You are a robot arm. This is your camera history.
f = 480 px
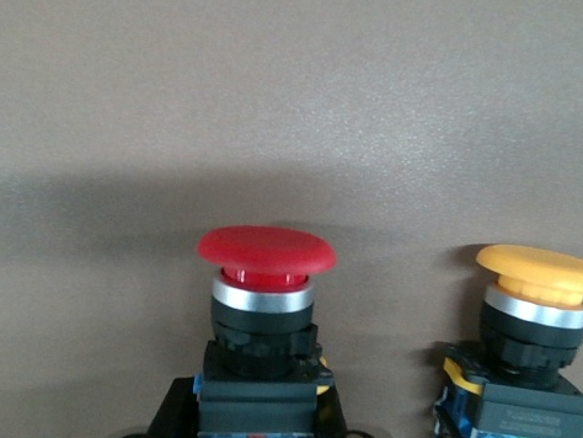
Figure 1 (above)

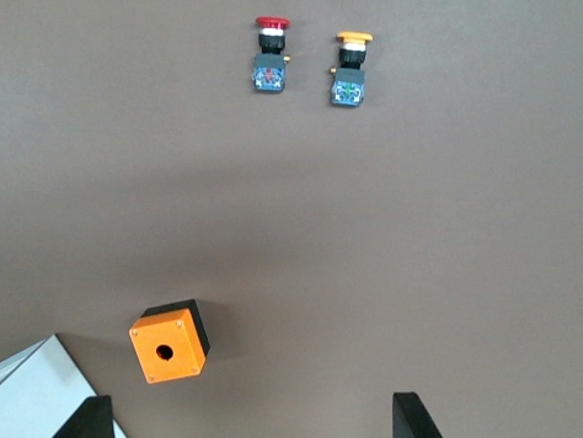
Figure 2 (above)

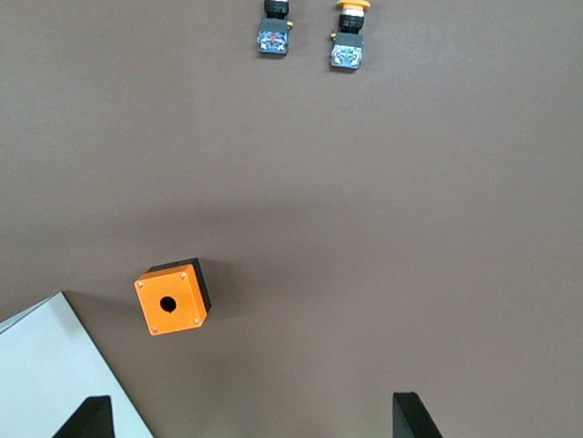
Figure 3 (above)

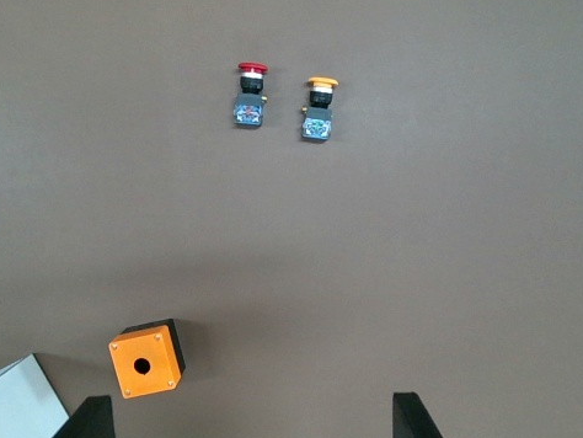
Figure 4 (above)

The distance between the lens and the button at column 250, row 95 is 60.9 cm.
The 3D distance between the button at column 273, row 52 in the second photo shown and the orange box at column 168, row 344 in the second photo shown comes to 36.7 cm.
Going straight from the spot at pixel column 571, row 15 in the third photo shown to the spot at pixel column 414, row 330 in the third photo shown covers 43.9 cm.
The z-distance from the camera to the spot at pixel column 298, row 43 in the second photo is 54.7 cm.
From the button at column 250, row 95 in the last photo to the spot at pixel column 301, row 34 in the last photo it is 10.8 cm.
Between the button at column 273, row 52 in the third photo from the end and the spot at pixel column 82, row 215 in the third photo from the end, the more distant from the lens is the spot at pixel column 82, row 215 in the third photo from the end.
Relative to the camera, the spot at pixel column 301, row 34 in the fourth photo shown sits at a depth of 62.7 cm.
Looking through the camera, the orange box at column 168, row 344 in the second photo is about 58.1 cm away.
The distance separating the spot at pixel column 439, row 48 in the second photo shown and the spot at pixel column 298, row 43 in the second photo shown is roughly 16.0 cm.
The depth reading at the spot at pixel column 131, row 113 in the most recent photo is 63.8 cm.
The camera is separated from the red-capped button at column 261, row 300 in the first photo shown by 12.2 cm.
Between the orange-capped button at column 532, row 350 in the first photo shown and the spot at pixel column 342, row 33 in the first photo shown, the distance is 11.3 cm.
